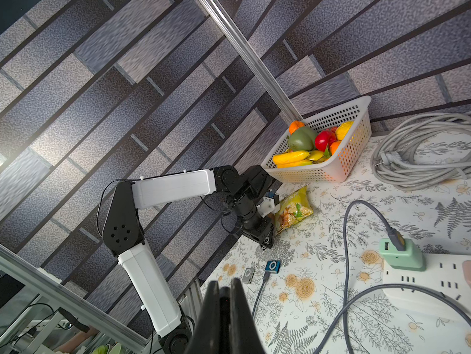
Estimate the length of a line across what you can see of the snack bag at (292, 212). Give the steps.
Real size ≈ 8.3 cm
Opposite edges: (284, 198), (298, 222)
Size in pixels = √((298 - 284)² + (222 - 198)²) = 28 px
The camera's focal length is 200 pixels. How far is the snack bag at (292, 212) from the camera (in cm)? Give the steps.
Distance = focal length · real size / size in pixels = 200 · 8.3 / 28 = 59.3 cm
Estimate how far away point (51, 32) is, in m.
0.593
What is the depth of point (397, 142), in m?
0.484
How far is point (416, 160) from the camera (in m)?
0.445
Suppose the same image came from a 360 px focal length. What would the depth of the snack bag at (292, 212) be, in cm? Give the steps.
Distance = focal length · real size / size in pixels = 360 · 8.3 / 28 = 106.7 cm
